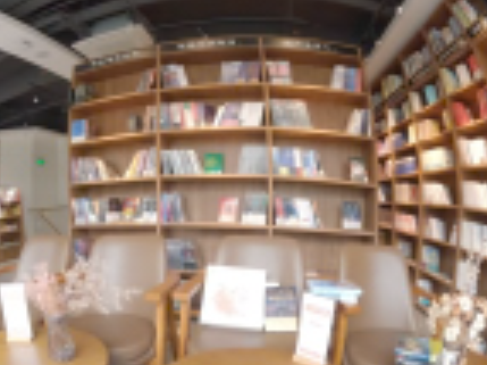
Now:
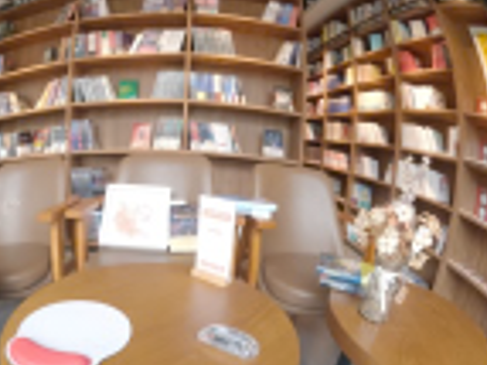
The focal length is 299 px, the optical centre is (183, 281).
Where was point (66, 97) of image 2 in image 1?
[155, 168]
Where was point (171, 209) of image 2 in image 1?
[267, 291]
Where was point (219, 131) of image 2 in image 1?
[302, 206]
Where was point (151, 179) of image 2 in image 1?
[247, 261]
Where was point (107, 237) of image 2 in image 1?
[207, 316]
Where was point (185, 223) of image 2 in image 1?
[279, 304]
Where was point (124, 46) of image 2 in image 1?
[207, 118]
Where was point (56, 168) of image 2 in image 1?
[156, 246]
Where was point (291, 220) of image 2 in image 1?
[371, 297]
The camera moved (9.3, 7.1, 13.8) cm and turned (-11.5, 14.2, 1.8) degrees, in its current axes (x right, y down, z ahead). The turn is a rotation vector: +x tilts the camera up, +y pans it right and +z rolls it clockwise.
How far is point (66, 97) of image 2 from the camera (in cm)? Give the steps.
Same point in image 1: (155, 168)
Lens distortion: too large to triangulate
Estimated depth ≈ 181.9 cm
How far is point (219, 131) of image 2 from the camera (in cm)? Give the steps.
Same point in image 1: (302, 206)
Lens distortion: too large to triangulate
Estimated depth ≈ 198.4 cm
